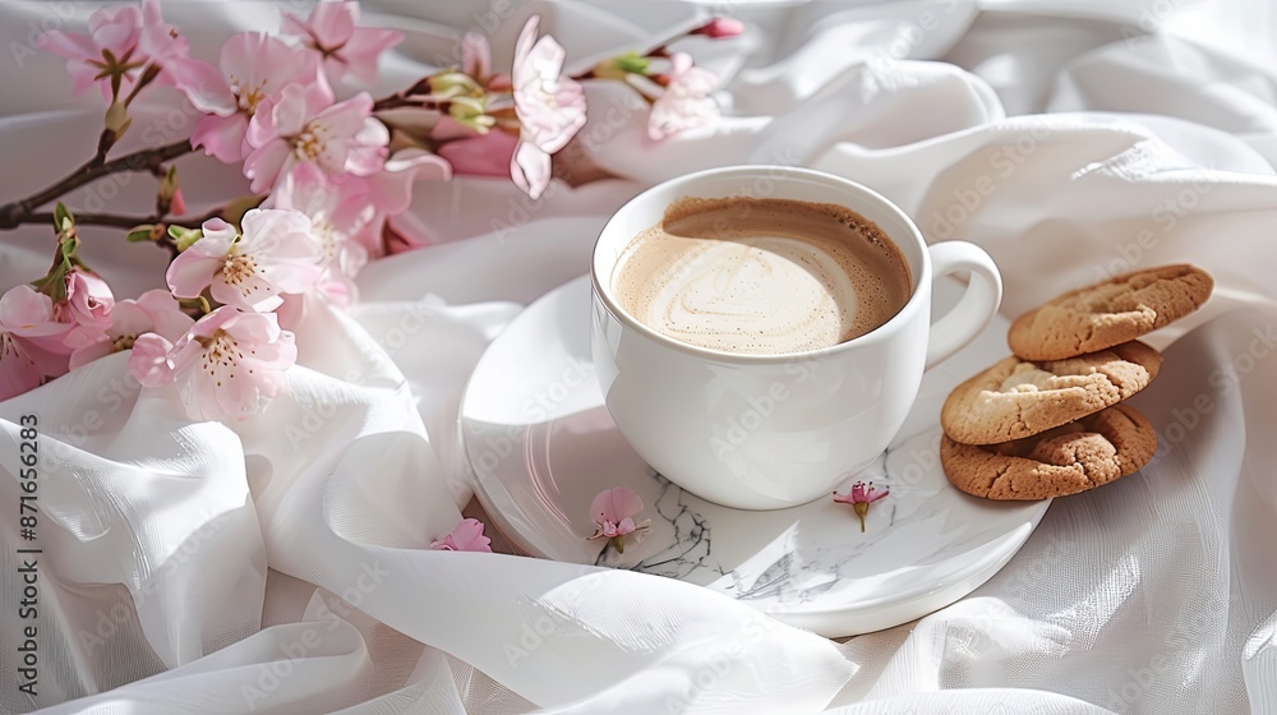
length estimate for the white saucer = 15.4 cm
the golden brown cookie at (1055, 459) actual length = 5.7 cm
the white ceramic cup z-depth = 45.7 cm
